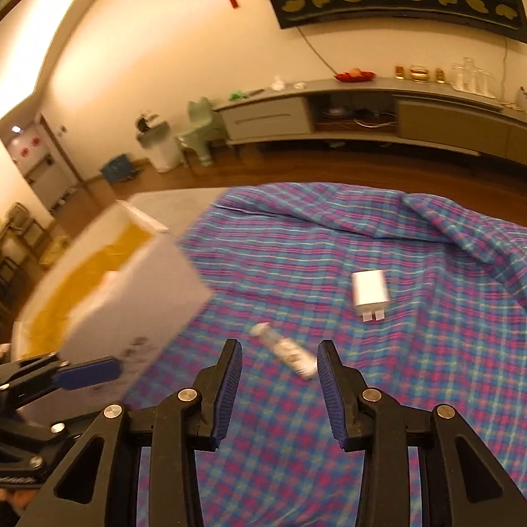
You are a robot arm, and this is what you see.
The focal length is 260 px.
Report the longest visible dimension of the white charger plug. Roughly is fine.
5 centimeters.
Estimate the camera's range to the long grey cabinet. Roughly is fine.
Close to 88 centimeters.
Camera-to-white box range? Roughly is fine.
The camera is 23 centimeters from the white box.
